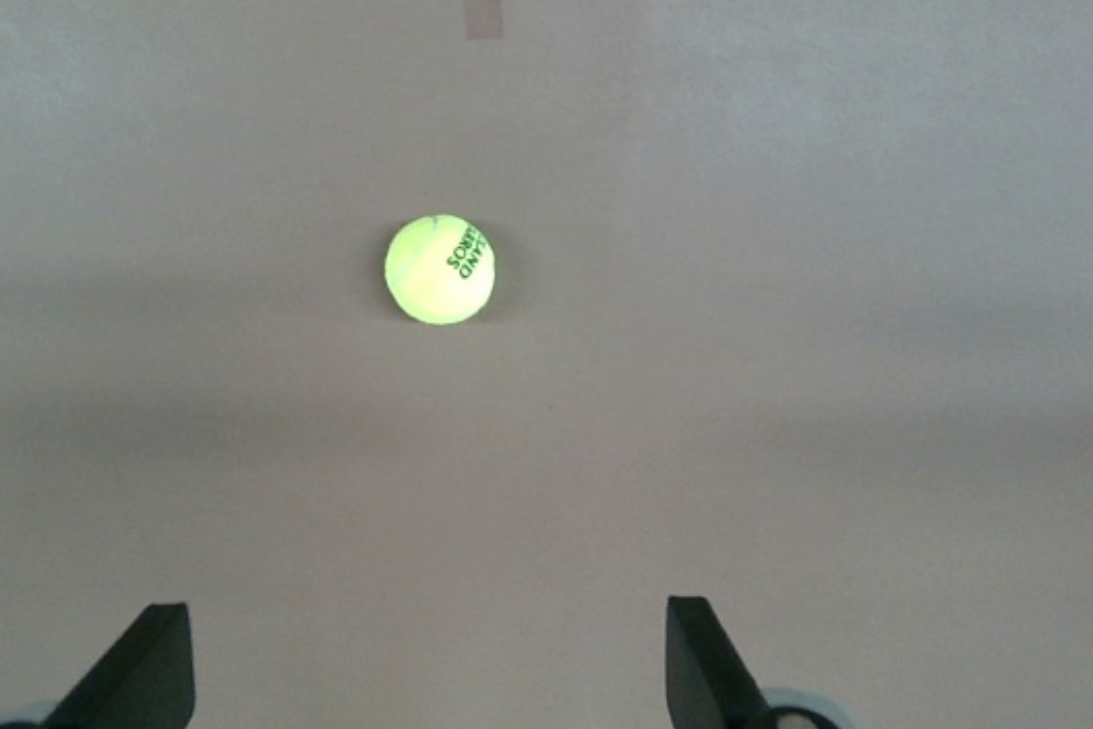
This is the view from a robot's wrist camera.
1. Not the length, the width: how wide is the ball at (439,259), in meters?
around 0.07 m
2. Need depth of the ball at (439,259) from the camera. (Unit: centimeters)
around 49 cm
